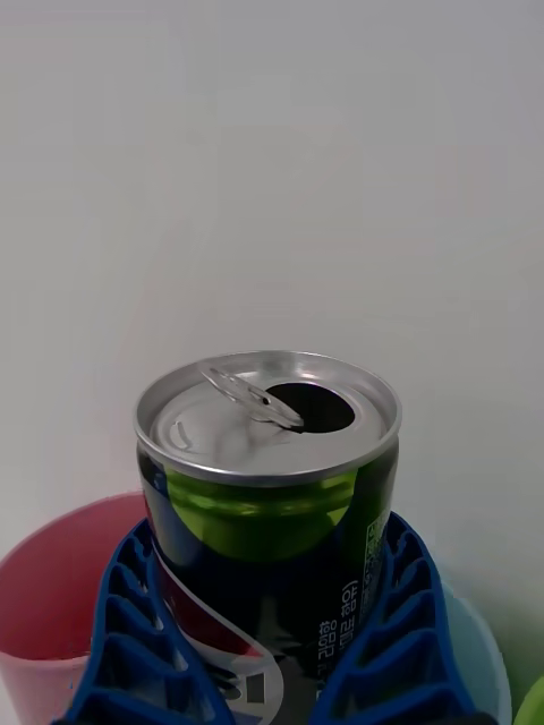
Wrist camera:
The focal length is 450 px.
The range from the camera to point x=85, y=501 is 45 centimetres.
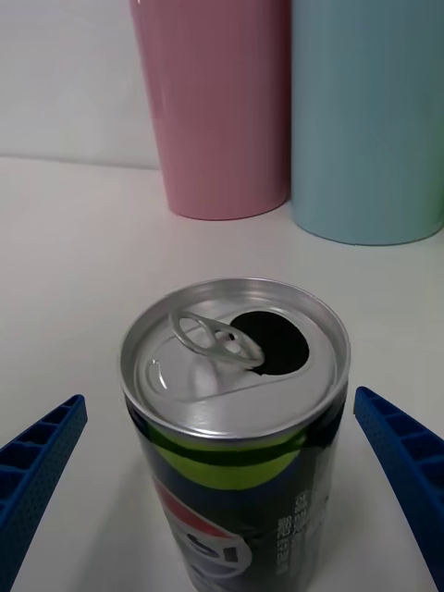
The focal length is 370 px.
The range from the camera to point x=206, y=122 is 35 centimetres.
